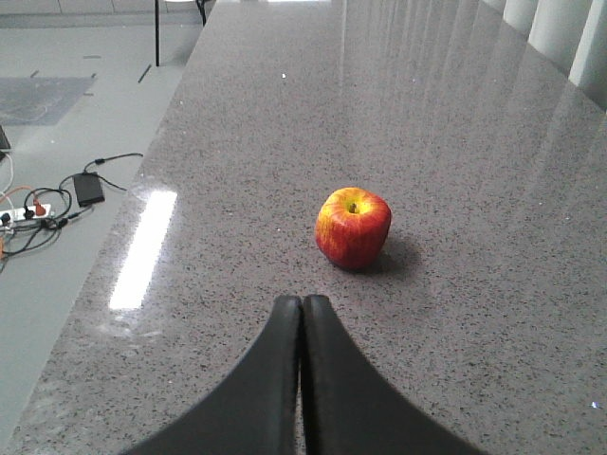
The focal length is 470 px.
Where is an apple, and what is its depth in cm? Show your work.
Pixel: (355, 217)
Endpoints: (336, 264), (366, 191)
Size in pixels = sqrt((366 - 336)**2 + (264 - 191)**2) = 79 px
Actual size ~ 7.4 cm
Depth = focal length * actual size / size in pixels = 470 * 7.4 / 79 = 44.0 cm
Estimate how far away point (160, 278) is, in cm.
44.9
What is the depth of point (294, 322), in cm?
10.5
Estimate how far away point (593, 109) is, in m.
0.707
